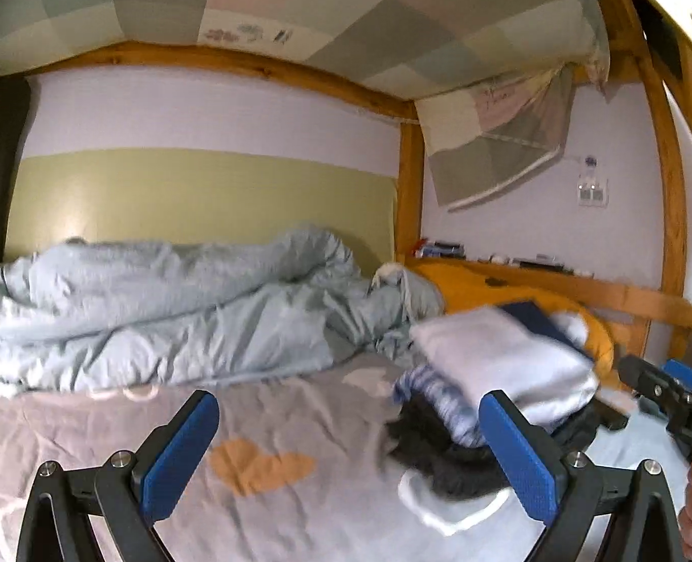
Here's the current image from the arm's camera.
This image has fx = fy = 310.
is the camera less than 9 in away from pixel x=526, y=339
No
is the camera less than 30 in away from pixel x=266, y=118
No
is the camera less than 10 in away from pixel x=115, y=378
No
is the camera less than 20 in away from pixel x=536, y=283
No
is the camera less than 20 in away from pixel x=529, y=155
No
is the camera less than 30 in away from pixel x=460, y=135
No
